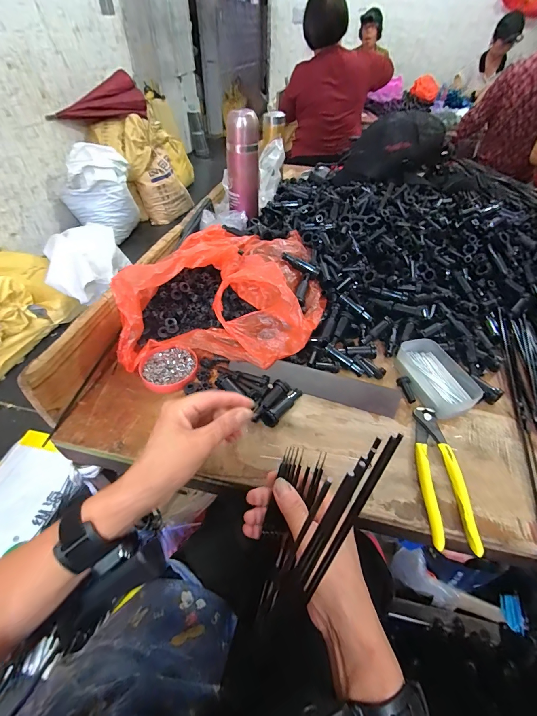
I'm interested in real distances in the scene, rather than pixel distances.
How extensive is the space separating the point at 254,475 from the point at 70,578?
7.40 inches

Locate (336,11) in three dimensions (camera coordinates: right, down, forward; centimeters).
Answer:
(29.1, -148.1, 135.9)

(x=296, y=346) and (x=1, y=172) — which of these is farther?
(x=1, y=172)

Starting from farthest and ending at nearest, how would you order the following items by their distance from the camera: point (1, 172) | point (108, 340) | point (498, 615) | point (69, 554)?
point (1, 172) → point (498, 615) → point (108, 340) → point (69, 554)

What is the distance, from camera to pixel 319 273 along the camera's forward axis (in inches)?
21.13

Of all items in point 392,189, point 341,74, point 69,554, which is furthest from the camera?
point 341,74

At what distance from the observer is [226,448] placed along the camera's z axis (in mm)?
388

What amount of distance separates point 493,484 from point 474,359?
19.3cm

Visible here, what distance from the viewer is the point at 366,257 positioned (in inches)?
22.65

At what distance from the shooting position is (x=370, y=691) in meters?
0.222

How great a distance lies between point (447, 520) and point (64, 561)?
1.199 feet

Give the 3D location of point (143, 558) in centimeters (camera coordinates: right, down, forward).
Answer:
(-11.1, 17.8, 28.2)

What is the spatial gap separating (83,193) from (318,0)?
1729mm

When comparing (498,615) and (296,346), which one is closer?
(296,346)

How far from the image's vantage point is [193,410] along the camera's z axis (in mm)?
306

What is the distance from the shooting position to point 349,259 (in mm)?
566

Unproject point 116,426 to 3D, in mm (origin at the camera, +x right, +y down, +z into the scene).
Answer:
(-194, 88, 405)

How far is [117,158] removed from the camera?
6.874 feet

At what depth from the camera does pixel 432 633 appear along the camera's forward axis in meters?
0.729

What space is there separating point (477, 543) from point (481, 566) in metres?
0.458

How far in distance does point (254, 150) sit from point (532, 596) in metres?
1.094

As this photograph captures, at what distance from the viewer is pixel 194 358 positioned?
479 millimetres

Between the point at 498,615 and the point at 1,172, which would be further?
the point at 1,172
